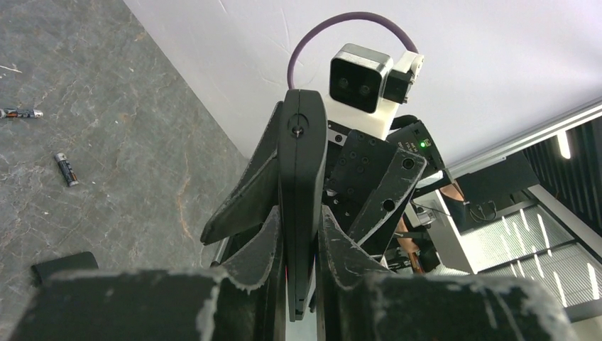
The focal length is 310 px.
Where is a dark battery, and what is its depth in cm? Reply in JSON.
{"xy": [69, 177], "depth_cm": 36.3}
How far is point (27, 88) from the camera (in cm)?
37.3
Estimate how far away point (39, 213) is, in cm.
32.4
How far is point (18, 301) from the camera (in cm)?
27.8
